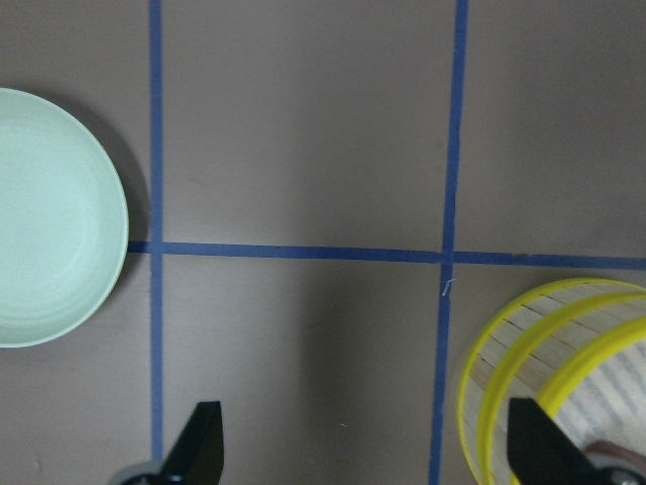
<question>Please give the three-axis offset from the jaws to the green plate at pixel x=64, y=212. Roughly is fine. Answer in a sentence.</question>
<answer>You'd move 23 cm left, 6 cm up and 23 cm forward.</answer>
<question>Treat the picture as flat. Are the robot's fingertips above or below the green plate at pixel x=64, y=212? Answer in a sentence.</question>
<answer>In the picture, the robot's fingertips are below the green plate at pixel x=64, y=212.</answer>
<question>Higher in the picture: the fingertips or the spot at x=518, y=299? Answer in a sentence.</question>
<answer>The spot at x=518, y=299 is higher in the picture.</answer>
